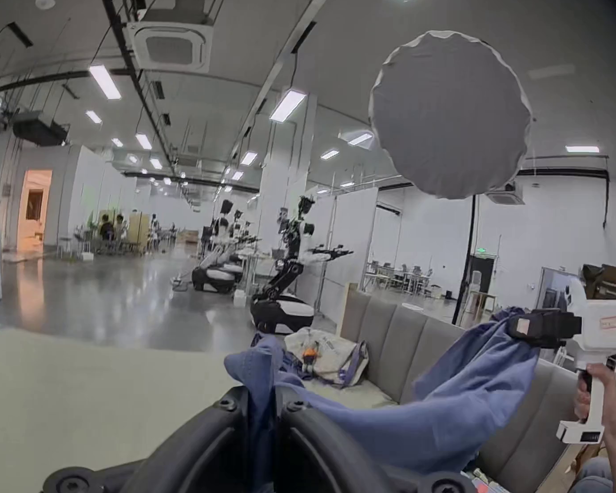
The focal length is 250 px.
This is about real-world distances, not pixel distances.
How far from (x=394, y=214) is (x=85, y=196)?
9727mm

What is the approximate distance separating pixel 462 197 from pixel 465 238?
7146 mm

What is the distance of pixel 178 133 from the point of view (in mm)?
6750

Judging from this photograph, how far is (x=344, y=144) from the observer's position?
7.900m

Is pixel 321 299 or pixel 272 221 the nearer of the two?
pixel 321 299

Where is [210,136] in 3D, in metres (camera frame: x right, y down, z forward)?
(-2.933, -3.597, 7.196)

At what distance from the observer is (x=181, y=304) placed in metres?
2.983

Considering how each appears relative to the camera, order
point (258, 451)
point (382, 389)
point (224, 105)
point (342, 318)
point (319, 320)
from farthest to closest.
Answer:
1. point (224, 105)
2. point (319, 320)
3. point (342, 318)
4. point (382, 389)
5. point (258, 451)

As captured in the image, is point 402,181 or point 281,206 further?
point 402,181

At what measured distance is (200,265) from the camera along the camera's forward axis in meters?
3.989

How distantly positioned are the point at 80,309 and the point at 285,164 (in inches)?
220.99

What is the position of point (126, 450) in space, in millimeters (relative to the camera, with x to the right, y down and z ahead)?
(-396, 460, 333)

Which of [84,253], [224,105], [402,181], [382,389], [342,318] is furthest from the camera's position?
[402,181]

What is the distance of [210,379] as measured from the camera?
774mm

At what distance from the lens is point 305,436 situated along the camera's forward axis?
0.066 m

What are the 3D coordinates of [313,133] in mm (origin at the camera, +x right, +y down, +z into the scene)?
(246, -3102, 6611)

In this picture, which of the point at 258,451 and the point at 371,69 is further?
the point at 371,69

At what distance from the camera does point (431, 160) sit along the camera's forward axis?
1146 mm

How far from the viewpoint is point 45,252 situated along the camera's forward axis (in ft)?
12.765

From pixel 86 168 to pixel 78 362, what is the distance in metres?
6.931

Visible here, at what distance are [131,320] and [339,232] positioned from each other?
283.0 centimetres

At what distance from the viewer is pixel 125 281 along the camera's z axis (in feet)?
11.216

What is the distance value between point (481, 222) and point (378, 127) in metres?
7.201
